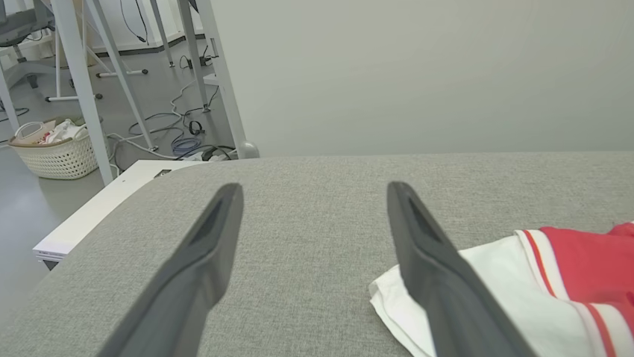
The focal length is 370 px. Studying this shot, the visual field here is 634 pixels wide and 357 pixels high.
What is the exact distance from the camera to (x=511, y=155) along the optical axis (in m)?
0.384

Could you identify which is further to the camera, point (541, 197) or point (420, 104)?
point (420, 104)

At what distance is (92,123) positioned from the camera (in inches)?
38.94

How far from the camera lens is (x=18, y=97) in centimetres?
221.0

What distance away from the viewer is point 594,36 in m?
0.487

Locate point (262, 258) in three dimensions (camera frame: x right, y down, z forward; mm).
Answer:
(-44, 63, 288)

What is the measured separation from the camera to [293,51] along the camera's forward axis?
60.4 cm

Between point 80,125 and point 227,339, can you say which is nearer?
point 227,339

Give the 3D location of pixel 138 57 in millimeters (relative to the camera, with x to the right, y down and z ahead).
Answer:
(-1320, -890, 2576)

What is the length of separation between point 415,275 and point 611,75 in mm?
600

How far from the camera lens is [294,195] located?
0.359 meters

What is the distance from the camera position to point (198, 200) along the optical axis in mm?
380

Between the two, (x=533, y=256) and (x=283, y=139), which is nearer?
(x=533, y=256)

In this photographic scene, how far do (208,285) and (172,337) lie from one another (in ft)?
0.048

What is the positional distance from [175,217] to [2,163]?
5.506 ft

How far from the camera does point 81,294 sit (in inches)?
11.32

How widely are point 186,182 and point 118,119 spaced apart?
1.496m

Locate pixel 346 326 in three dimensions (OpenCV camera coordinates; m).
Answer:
(0.018, 0.092, 0.228)

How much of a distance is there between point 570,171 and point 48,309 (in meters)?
0.471

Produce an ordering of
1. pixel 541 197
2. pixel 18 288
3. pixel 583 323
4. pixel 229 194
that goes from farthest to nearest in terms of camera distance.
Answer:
pixel 18 288, pixel 541 197, pixel 583 323, pixel 229 194

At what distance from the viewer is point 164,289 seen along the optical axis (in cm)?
7.1

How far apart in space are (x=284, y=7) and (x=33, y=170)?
3.921 feet

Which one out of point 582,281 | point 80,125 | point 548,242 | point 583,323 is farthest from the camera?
point 80,125
